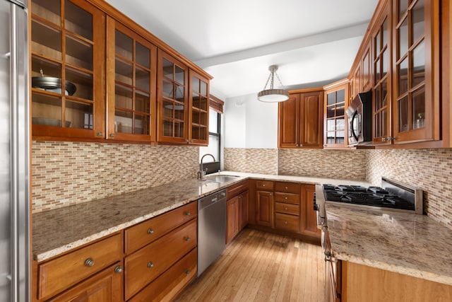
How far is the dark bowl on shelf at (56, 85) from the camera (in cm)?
116.0
